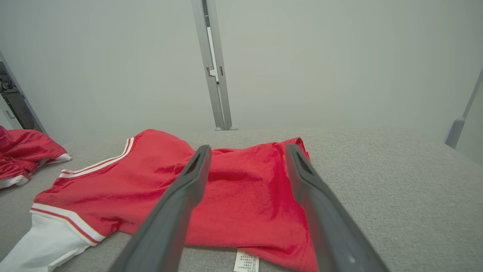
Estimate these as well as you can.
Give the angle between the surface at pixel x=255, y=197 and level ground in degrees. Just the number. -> 31
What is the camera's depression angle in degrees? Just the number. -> 27
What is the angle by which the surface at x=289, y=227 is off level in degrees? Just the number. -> 5
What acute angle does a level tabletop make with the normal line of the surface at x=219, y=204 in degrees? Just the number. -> 75
